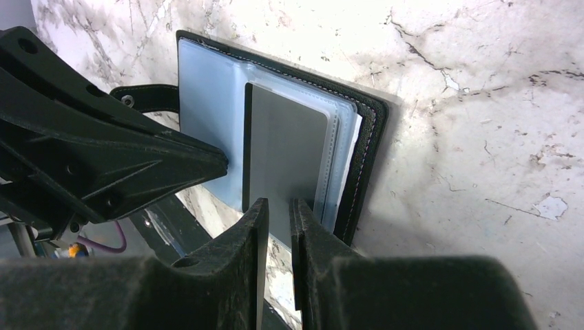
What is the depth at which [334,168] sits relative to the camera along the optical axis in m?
0.14

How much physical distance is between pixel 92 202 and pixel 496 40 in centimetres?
19.7

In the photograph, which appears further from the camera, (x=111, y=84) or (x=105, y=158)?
(x=111, y=84)

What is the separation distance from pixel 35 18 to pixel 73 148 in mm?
535

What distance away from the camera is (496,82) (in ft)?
0.30

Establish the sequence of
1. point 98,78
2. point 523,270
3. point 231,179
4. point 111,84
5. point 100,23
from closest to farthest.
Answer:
point 523,270 < point 231,179 < point 100,23 < point 111,84 < point 98,78

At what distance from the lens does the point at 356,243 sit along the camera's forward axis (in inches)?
5.76

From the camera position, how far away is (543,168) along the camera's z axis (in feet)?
0.29

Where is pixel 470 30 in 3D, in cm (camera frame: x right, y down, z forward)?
(5.5, -4.3, 9.2)

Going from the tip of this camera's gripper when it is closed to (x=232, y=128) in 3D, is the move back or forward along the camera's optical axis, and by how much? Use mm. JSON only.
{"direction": "forward", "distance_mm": 28}

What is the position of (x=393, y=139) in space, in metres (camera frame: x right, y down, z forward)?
(0.040, -0.011, 0.119)

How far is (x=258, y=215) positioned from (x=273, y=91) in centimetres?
6.5

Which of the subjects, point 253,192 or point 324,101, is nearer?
point 324,101

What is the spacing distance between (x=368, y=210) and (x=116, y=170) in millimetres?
135

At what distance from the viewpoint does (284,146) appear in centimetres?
15.2

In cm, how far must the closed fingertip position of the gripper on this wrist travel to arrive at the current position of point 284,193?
1.4

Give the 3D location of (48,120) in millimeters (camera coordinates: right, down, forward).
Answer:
(-109, -21, 131)

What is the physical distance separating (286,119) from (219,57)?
0.188ft

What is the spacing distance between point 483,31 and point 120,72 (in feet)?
1.04

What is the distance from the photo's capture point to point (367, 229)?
0.459 feet

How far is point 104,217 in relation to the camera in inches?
6.76

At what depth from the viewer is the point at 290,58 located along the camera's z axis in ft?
0.47

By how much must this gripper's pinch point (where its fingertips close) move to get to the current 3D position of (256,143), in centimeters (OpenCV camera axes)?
(-1.4, -3.2, 1.7)

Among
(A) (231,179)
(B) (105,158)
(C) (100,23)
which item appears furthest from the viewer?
(C) (100,23)

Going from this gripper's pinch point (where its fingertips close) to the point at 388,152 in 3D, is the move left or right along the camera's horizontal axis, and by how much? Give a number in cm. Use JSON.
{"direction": "right", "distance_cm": 4.5}

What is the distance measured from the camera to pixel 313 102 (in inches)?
5.21
